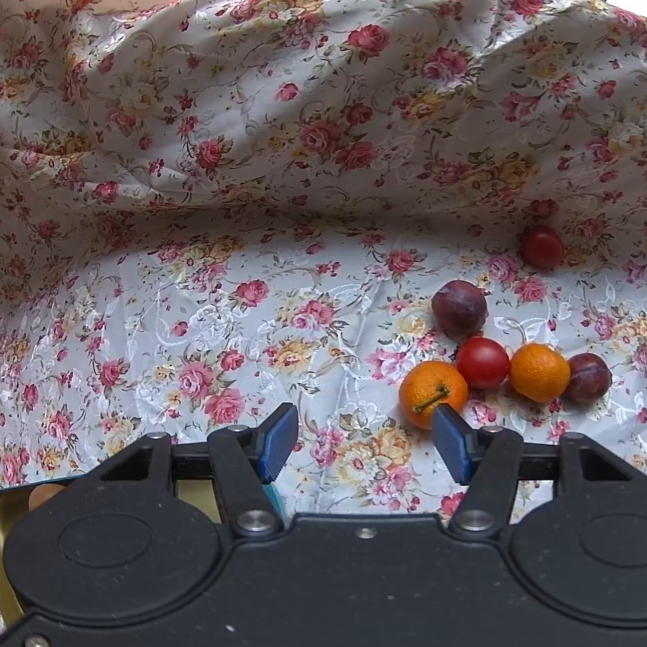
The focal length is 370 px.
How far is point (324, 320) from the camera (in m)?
0.269
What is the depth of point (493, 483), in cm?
7.3
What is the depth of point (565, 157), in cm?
22.0
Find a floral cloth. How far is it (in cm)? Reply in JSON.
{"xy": [221, 207], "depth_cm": 30.6}
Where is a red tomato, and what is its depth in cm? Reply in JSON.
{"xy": [481, 360], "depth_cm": 23.2}
